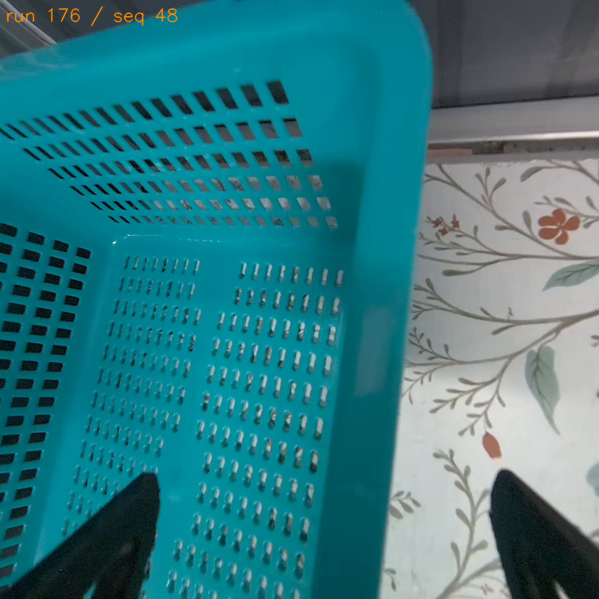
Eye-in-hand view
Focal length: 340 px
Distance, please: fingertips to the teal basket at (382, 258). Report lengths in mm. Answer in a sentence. The teal basket at (382, 258) lies roughly 64 mm from the fingertips.
